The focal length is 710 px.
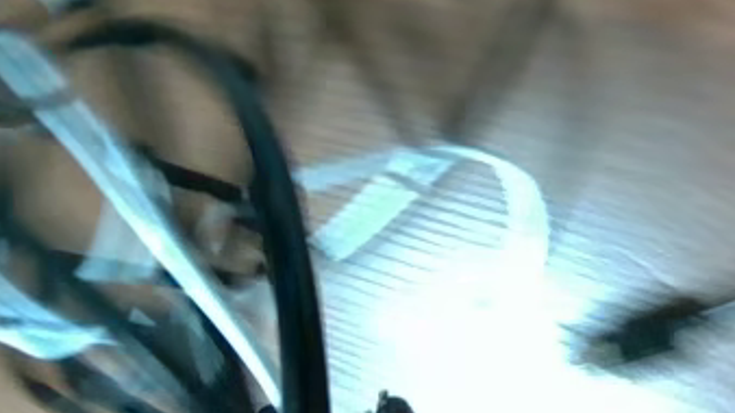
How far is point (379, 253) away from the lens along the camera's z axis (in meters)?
0.241

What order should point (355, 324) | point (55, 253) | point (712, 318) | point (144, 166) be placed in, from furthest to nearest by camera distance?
point (55, 253), point (144, 166), point (355, 324), point (712, 318)

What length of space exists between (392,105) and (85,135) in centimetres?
14.2

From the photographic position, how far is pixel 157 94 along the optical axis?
0.885 feet

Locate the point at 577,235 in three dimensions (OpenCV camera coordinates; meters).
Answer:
(0.061, 0.009, 0.210)

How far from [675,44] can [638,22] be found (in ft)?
0.036

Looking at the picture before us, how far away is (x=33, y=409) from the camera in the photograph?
35.1 centimetres

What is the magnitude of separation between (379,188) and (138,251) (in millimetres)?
118

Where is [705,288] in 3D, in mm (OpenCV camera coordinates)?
(92, 22, 198)

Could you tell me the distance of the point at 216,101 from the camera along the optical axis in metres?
0.258

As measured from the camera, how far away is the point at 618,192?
0.203 m

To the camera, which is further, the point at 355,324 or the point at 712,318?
the point at 355,324

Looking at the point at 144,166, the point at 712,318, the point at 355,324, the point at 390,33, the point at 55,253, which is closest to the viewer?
the point at 712,318

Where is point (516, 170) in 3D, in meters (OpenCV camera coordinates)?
(0.044, -0.011, 0.214)

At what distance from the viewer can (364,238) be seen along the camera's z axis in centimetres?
24.2

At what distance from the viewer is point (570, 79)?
0.202 metres

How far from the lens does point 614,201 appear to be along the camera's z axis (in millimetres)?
203

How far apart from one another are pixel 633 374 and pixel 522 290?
4.0cm

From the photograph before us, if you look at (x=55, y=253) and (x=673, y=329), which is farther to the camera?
(x=55, y=253)

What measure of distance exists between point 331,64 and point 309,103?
0.051 feet

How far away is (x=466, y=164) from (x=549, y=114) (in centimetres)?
2.9

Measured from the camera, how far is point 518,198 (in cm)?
21.6

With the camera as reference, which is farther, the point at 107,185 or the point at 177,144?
the point at 107,185
